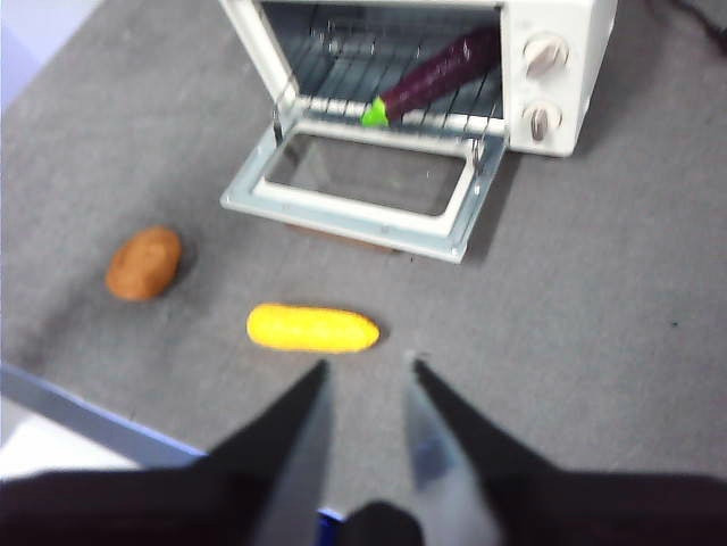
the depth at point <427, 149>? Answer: The depth is 0.610m.
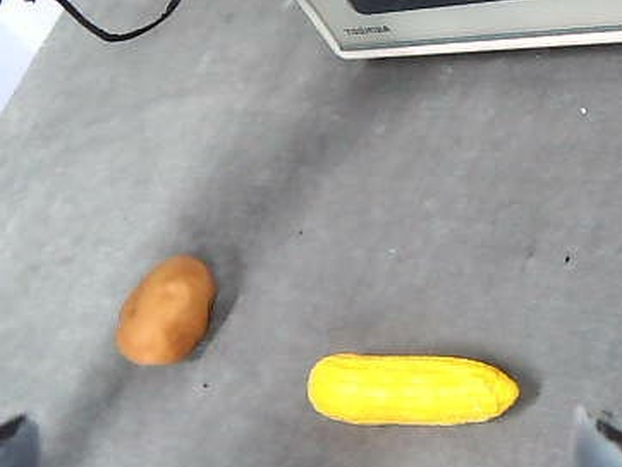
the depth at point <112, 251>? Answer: The depth is 0.725m.
